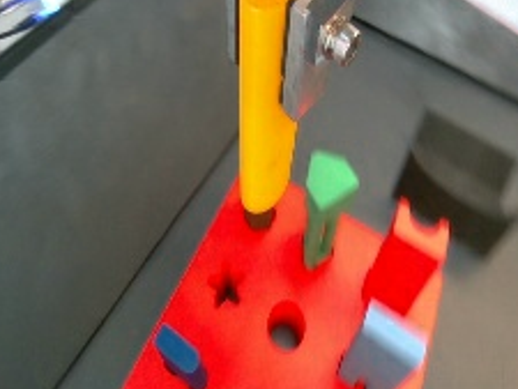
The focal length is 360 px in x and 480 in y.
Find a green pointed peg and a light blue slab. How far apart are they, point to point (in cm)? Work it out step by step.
Green pointed peg: at (325, 212), depth ≈ 29.6 cm
Light blue slab: at (381, 346), depth ≈ 24.4 cm
Gap across the image ≈ 6.7 cm
Depth gap = 29.6 - 24.4 = 5.2 cm
Straight-line distance = √(gap across the image² + depth gap²) = √(6.7² + 5.2²) = 8.5 cm
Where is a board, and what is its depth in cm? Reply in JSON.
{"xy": [206, 300], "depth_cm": 35.4}
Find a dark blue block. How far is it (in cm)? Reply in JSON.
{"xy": [183, 360], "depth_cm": 28.0}
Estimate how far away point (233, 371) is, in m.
0.32
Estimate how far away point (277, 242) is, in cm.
38.3
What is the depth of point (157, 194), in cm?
43.6
